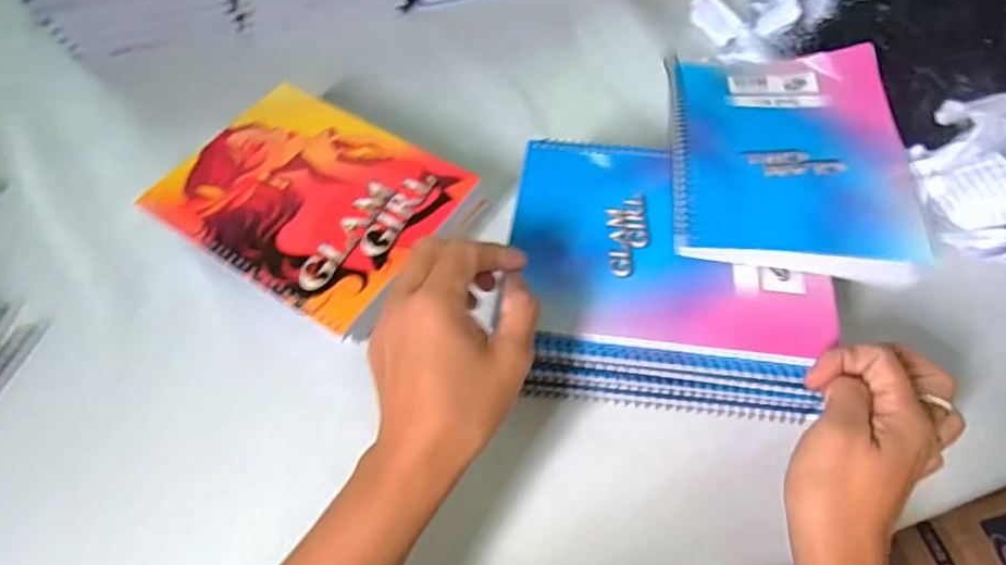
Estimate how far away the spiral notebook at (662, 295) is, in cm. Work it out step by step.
Edge pixels: (510, 237), (832, 281)
Physical size ~ 20.6 cm
Size in pixels = sqrt((832 - 510)**2 + (281 - 237)**2) = 325 px
Focal length ~ 630 px
Depth = focal length * physical size / size in pixels = 630 * 20.6 / 325 = 39.9 cm
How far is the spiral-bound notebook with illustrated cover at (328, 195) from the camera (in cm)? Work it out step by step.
Edge pixels: (147, 188), (368, 331)
Physical size ~ 18.7 cm
Size in pixels = sqrt((368 - 147)**2 + (331 - 188)**2) = 263 px
Depth = focal length * physical size / size in pixels = 630 * 18.7 / 263 = 44.8 cm
